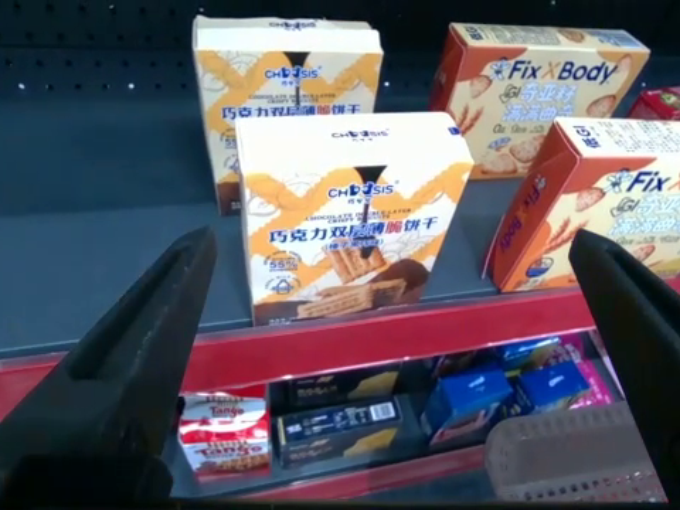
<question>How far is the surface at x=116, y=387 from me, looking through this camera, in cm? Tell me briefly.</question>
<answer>The surface at x=116, y=387 appears at a camera distance of 7.2 centimeters.</answer>
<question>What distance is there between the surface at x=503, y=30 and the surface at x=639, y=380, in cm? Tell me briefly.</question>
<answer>Going straight from the surface at x=503, y=30 to the surface at x=639, y=380 covers 35.1 centimeters.</answer>
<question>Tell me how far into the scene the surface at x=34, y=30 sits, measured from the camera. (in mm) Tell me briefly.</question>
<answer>The surface at x=34, y=30 sits 418 millimeters from the camera.</answer>
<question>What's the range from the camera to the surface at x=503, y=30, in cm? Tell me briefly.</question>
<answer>From the viewpoint of this photo, the surface at x=503, y=30 is 36.2 centimeters away.</answer>
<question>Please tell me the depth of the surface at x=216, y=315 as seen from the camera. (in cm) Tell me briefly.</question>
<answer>From the lens, the surface at x=216, y=315 is about 32.2 centimeters away.</answer>
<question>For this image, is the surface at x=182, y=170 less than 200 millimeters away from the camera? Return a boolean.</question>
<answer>false</answer>
